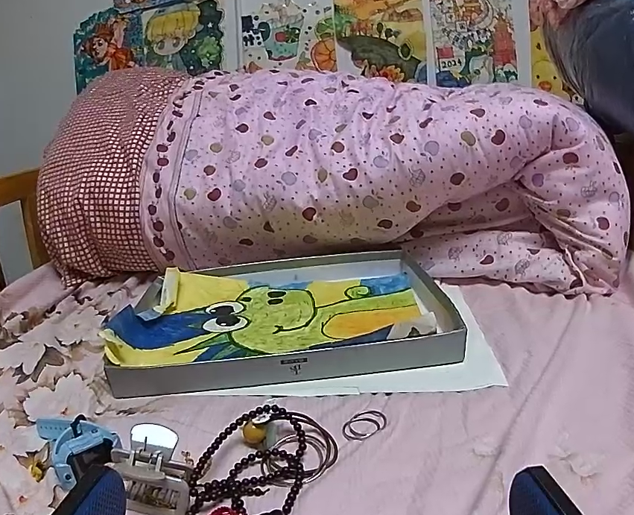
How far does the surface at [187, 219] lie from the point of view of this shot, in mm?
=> About 634 millimeters.
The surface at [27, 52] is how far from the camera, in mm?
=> About 1233 millimeters.
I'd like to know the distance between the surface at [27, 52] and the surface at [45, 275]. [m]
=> About 1.04 meters.
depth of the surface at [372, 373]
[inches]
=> About 16 inches.
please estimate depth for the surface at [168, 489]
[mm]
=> About 261 millimeters.
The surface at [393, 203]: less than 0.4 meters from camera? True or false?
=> False.
